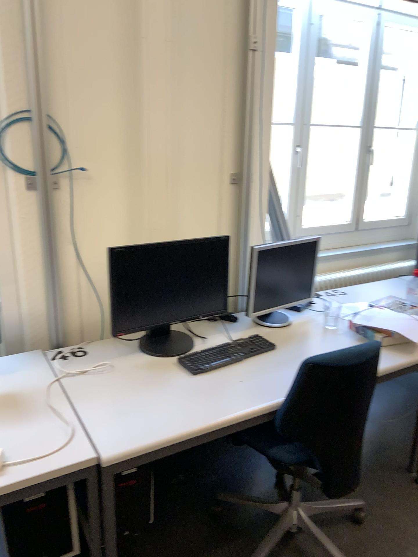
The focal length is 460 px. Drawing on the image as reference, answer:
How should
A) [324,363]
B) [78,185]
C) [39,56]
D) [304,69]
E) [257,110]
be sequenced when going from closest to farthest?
[324,363], [39,56], [78,185], [257,110], [304,69]

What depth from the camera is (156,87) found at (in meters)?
1.98

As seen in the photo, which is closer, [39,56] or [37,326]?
[39,56]

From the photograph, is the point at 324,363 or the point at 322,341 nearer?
the point at 324,363

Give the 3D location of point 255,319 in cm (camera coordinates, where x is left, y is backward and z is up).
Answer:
(-23, -230, -24)

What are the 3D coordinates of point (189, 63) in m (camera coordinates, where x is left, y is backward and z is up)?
(0.08, -2.10, 0.95)

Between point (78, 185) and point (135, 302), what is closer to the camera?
point (135, 302)

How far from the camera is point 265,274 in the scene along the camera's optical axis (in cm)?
224

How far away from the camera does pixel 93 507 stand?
1425 millimetres

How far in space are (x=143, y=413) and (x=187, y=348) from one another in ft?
1.60

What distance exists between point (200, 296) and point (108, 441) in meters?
0.82

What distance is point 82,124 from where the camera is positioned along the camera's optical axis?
193 centimetres

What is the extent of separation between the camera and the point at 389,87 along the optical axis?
3.91 metres

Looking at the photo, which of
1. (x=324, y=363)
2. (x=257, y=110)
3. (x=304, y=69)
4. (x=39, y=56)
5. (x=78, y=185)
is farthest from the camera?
(x=304, y=69)

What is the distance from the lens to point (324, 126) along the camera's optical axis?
329cm

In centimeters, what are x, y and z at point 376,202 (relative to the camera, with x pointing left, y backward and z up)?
(-140, -386, 58)

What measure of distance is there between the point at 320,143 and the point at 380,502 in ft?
7.58

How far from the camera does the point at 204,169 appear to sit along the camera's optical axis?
2281 mm

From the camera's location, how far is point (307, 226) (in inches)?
133

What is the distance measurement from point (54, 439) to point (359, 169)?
2.96m

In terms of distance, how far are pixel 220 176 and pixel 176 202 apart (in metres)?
0.28

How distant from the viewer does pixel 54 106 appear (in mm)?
1851

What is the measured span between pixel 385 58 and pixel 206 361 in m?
3.07
